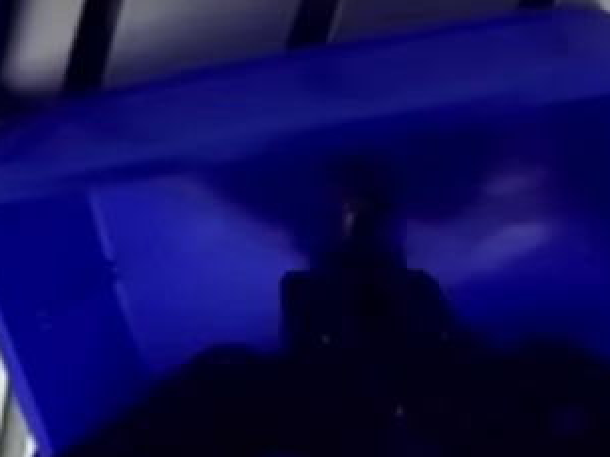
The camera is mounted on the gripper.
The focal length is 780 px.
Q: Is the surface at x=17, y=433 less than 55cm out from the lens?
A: yes
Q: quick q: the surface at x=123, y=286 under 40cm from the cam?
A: yes
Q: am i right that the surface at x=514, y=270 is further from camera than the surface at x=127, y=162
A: yes
